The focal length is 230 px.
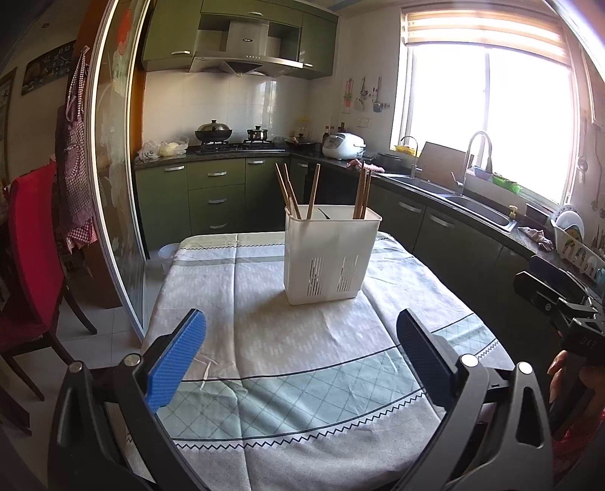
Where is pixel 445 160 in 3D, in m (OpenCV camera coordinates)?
(0.945, -0.568, 1.226)

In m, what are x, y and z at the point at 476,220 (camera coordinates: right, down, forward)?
(0.692, -0.107, 0.722)

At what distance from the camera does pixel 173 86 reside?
4.866ft

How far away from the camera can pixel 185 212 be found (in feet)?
5.34

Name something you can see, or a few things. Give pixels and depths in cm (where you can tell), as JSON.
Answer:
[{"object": "sink counter", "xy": [472, 204], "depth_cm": 103.1}, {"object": "white slotted utensil holder", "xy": [331, 257], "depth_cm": 34.9}, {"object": "glass sliding door", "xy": [113, 170]}, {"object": "clothed table", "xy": [264, 340], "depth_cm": 31.5}]

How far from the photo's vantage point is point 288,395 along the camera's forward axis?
0.781ft

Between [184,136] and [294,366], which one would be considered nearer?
[294,366]

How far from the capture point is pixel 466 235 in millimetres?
773

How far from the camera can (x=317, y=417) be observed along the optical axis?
21.4 centimetres

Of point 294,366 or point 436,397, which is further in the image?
point 294,366

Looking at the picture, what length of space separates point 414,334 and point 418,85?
6.556 ft

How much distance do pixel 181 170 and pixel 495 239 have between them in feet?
6.13

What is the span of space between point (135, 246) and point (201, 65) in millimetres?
1538

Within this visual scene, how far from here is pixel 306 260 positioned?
341 millimetres

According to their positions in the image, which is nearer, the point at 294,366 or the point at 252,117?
the point at 294,366

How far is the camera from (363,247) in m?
0.35

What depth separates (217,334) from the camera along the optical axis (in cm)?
31.2

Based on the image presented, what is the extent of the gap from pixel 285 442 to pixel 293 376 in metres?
0.09
